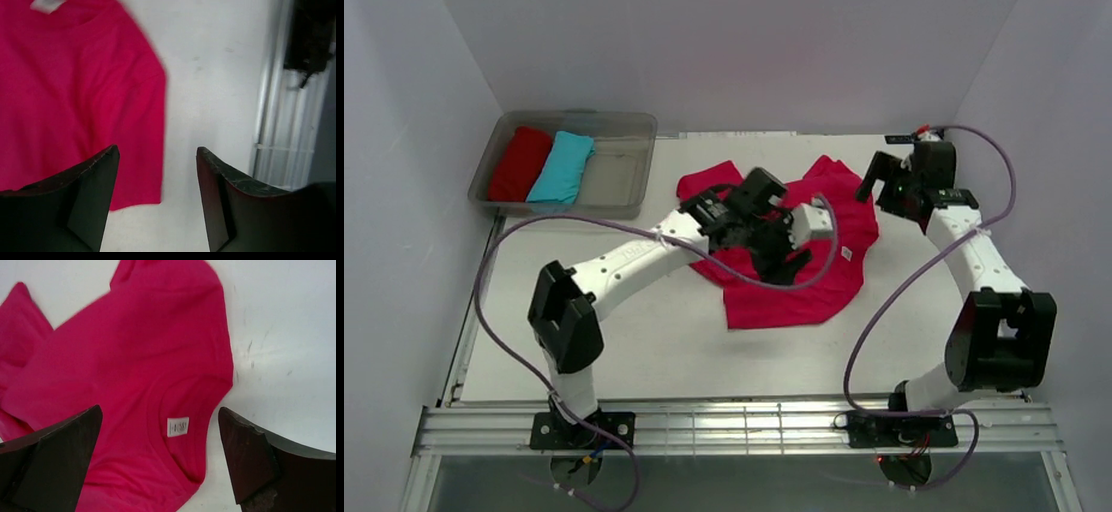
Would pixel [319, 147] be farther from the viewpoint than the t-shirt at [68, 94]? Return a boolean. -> True
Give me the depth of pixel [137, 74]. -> ~299 millimeters
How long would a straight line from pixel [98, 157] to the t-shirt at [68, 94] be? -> ~213 millimeters
